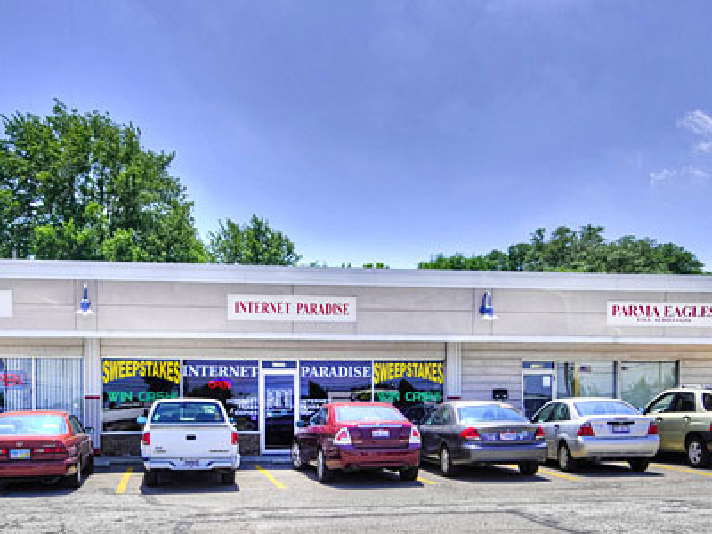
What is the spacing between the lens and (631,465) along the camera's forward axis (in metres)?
15.0

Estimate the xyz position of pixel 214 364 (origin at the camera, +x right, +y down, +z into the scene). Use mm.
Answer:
(-3302, 2263, 18563)

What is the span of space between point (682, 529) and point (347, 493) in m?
4.90

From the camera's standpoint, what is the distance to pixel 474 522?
9.41 meters

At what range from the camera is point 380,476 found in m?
14.4

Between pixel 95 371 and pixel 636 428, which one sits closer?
pixel 636 428

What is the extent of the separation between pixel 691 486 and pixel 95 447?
1212cm

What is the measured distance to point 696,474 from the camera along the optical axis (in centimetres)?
1445

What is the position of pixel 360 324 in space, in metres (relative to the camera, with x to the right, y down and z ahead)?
(0.10, 1.32, 18.34)

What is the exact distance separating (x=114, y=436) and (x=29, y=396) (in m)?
2.15

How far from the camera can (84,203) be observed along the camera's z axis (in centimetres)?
4079

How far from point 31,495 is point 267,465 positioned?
5765mm

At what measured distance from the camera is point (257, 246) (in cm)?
5096

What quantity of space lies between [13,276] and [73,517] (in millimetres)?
8427

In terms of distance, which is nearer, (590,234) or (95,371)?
(95,371)

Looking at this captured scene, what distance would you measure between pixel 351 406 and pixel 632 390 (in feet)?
32.5

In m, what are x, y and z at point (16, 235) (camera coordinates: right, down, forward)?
(-16.95, -1.56, 39.43)

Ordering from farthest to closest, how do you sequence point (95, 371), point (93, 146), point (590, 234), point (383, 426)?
1. point (590, 234)
2. point (93, 146)
3. point (95, 371)
4. point (383, 426)

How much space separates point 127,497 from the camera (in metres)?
11.7

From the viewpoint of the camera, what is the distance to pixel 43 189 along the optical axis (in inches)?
1563

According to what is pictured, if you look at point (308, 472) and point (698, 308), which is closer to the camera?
point (308, 472)

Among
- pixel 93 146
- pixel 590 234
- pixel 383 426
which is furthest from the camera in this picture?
pixel 590 234

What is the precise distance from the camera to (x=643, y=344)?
20880mm
